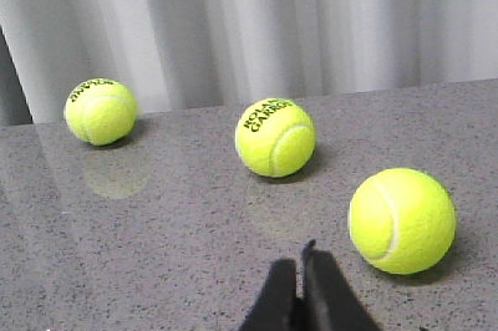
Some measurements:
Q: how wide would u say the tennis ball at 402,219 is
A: Around 6.5 centimeters, I'd say.
